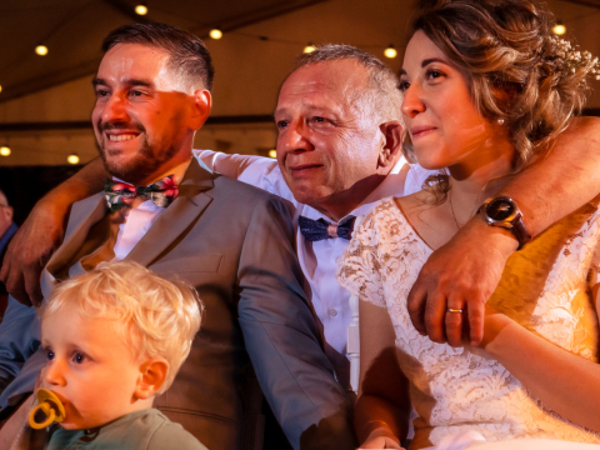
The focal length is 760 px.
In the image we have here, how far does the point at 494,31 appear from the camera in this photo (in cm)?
145

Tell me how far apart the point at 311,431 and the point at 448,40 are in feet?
2.77

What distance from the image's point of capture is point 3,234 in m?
5.64

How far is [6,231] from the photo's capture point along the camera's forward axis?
5675mm

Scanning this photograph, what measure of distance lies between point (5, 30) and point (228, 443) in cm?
857

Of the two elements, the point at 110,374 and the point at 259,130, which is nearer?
the point at 110,374

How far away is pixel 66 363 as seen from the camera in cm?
133

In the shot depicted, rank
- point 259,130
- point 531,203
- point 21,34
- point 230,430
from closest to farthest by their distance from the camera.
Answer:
1. point 531,203
2. point 230,430
3. point 21,34
4. point 259,130

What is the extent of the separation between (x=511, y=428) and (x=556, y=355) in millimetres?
172

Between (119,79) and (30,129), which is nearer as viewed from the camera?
(119,79)

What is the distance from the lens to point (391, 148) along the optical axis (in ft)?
7.42

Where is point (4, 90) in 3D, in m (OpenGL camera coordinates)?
(-4.36, 1.98, -11.28)

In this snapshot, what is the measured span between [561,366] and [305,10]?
1045 cm

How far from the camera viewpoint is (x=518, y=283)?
1438 millimetres

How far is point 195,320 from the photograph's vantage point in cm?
149

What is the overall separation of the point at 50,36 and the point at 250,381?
8.79m

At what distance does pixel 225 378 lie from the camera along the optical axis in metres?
1.84

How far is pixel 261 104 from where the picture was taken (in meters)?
11.3

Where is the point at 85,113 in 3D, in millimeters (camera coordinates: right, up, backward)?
(-3229, 1688, -11495)

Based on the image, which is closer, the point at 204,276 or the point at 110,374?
the point at 110,374

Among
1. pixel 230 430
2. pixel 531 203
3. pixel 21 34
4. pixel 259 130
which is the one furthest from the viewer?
pixel 259 130

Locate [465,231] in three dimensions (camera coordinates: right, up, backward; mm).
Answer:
(289, -12, -1314)

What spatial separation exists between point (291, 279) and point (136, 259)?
387mm
